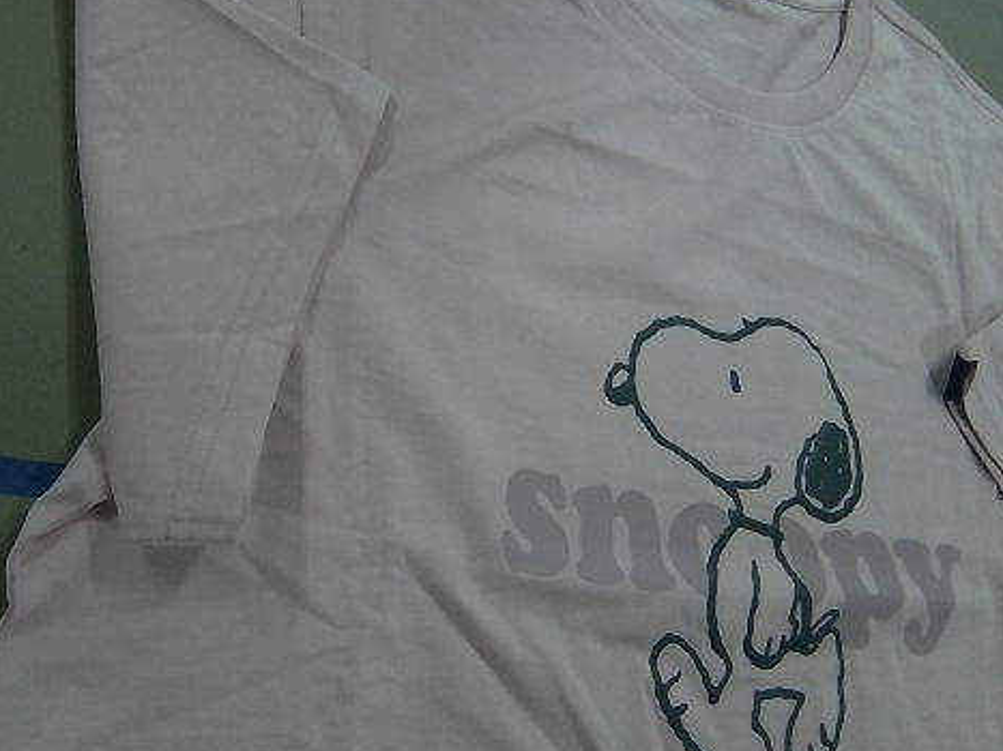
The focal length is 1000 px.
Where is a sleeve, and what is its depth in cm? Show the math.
Location: (228, 129)
Endpoints: (84, 199), (356, 181)
Span in the image = sqrt((356 - 84)**2 + (199 - 181)**2) = 273 px
Real span ~ 9.1 cm
Depth = focal length * real span / span in the image = 1000 * 9.1 / 273 = 33.3 cm
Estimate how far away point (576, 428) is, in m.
0.350
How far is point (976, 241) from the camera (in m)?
0.474
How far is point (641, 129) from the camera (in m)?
0.405
